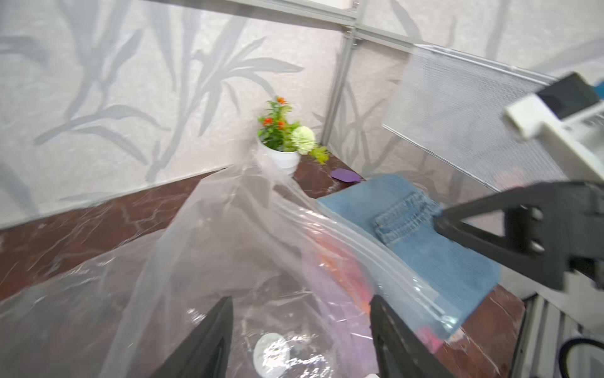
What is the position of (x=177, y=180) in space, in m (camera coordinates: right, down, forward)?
(-0.325, -0.017, 0.558)

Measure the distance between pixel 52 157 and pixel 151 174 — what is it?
163 mm

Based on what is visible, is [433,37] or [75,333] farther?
[433,37]

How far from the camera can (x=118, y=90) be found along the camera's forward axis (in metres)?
0.405

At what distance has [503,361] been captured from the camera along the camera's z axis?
14.78 inches

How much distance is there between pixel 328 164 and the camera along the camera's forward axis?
73.3 cm

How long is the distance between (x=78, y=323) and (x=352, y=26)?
85.1cm

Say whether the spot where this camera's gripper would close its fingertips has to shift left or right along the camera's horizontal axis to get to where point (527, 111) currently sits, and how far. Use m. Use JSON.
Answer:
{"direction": "right", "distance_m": 0.189}

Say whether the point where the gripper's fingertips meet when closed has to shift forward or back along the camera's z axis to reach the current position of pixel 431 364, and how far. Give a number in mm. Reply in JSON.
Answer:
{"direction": "back", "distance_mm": 35}

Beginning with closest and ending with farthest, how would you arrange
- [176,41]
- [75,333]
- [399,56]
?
[75,333] → [176,41] → [399,56]

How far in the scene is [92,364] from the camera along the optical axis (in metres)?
0.275

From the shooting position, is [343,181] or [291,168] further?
[343,181]

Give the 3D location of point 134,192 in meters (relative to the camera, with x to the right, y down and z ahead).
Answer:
(-0.387, 0.011, 0.489)

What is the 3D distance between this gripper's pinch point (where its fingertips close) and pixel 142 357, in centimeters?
33.7

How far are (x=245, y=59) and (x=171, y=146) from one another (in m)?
0.270

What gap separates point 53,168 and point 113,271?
0.233m

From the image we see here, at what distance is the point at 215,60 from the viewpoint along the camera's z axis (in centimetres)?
48.1

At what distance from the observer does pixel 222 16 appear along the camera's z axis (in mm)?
444

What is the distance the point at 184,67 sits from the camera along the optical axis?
1.484 feet

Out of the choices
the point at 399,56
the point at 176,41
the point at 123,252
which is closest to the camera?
the point at 123,252

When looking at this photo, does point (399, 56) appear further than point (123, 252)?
Yes

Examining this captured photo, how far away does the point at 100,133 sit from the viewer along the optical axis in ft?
1.384

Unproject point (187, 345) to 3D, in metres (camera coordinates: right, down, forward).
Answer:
(-0.037, 0.047, 0.068)

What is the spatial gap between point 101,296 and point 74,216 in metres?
0.197

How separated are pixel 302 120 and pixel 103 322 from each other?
679 millimetres

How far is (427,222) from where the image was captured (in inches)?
16.05

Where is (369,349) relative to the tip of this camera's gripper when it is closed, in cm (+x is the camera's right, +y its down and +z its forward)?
(10.8, 18.7, 23.6)
